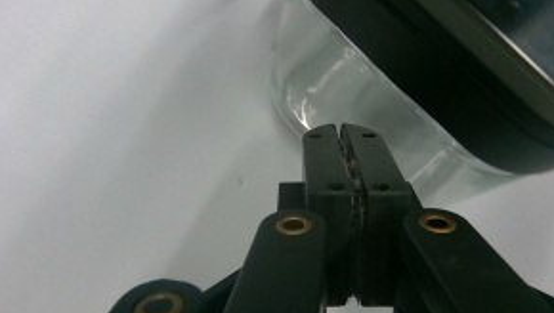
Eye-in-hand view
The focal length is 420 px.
the lid at pixel (516, 23) observed depth: 7.2 cm.
straight-line distance the spot at pixel (503, 144) to the lid at pixel (516, 23): 2.4 cm.
depth margin the spot at pixel (16, 31) over the spot at pixel (503, 144): 6.8 cm.
distance from camera to the spot at pixel (516, 102): 7.3 cm.
